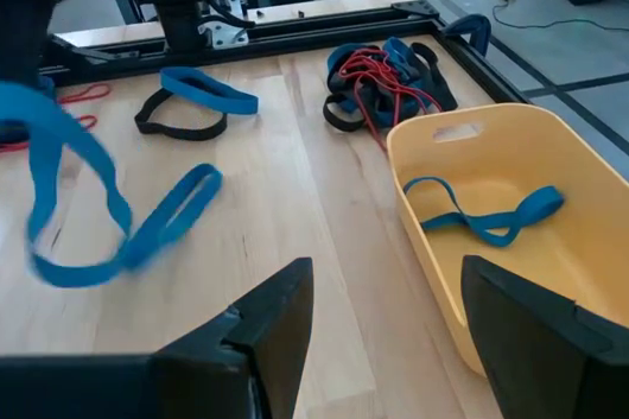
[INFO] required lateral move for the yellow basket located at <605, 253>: right
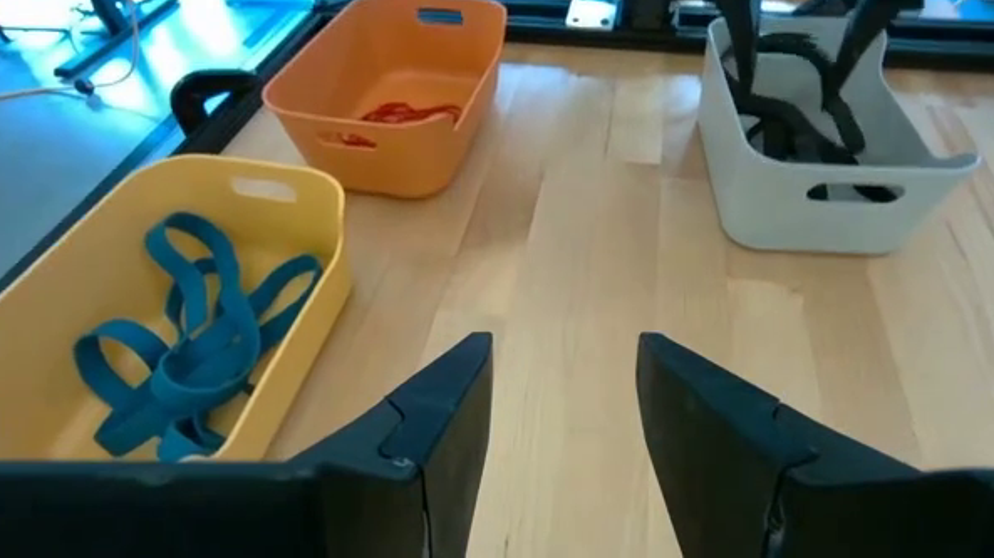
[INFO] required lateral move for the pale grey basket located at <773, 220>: right
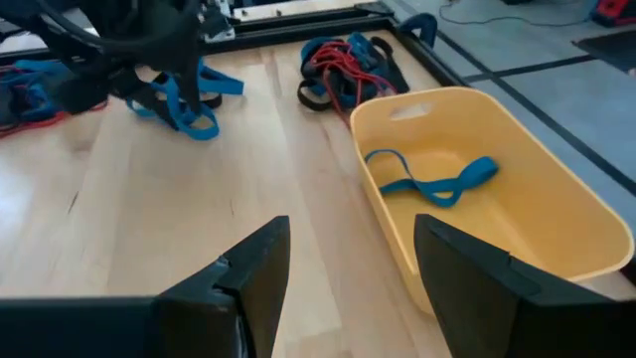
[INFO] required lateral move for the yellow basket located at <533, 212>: right
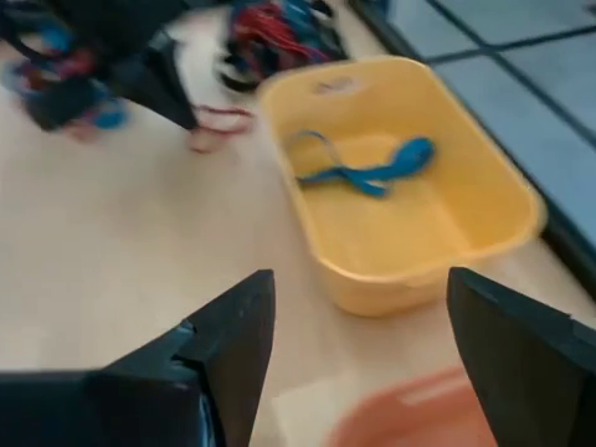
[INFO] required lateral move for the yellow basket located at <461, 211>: right
